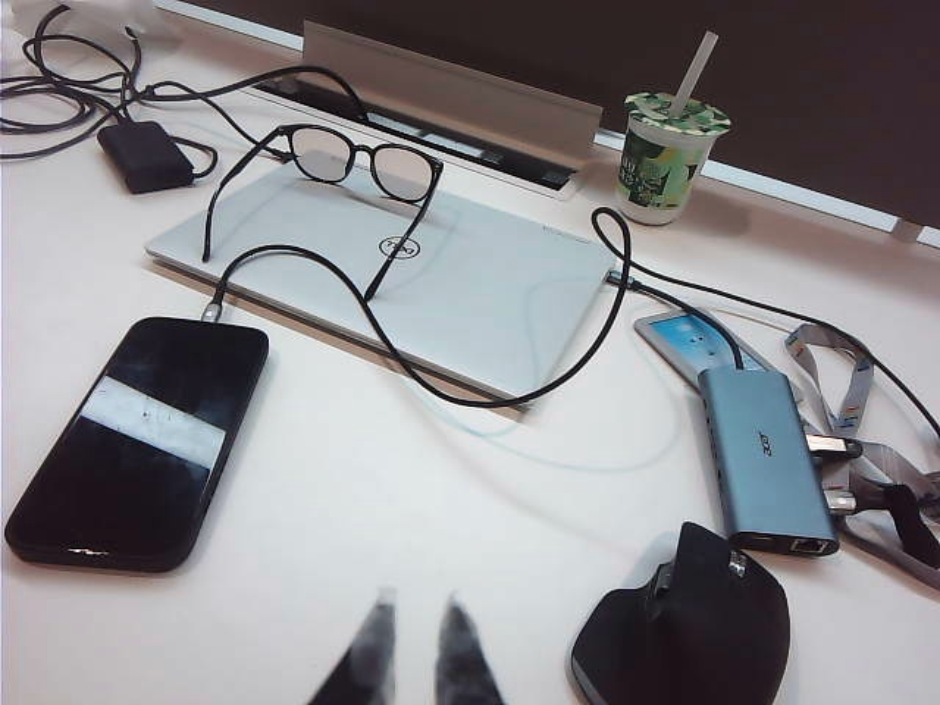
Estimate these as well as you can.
forward distance from the gripper tips along the gripper's axis to the phone @ (119, 495):
16.8 cm
sideways alignment to the phone @ (119, 495):
16.3 cm left
